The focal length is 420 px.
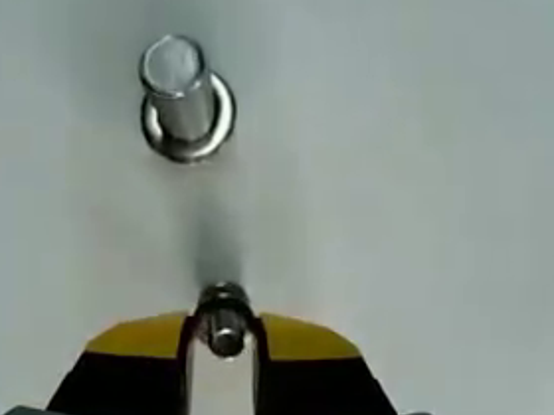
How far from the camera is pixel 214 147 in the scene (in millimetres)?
148

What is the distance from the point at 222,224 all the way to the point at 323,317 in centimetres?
5.6

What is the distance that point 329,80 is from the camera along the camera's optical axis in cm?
17.4

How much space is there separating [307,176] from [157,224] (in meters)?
0.06

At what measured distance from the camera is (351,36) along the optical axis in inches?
6.95

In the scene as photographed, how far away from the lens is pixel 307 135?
17.1 cm

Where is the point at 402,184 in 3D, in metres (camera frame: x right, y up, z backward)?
(0.054, 0.008, -0.175)

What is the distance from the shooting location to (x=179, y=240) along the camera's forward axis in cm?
16.2

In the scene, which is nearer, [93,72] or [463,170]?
[93,72]

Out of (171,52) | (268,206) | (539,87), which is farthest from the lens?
(539,87)

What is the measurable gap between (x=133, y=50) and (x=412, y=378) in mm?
190

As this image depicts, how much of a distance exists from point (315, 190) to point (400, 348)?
79 millimetres

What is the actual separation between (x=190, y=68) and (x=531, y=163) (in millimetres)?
177

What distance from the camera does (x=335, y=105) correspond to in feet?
0.57

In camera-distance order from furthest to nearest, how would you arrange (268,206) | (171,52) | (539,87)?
(539,87) > (268,206) > (171,52)

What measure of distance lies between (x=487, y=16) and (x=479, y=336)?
0.16 metres

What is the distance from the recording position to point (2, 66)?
154 mm

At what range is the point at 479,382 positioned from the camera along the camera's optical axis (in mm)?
177

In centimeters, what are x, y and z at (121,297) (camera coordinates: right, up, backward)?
(-6.0, -3.8, -15.7)

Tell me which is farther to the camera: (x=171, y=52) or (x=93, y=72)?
(x=93, y=72)

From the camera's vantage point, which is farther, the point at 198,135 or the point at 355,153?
the point at 355,153

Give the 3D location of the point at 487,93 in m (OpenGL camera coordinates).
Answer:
(0.107, 0.051, -0.185)

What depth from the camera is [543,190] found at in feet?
0.61
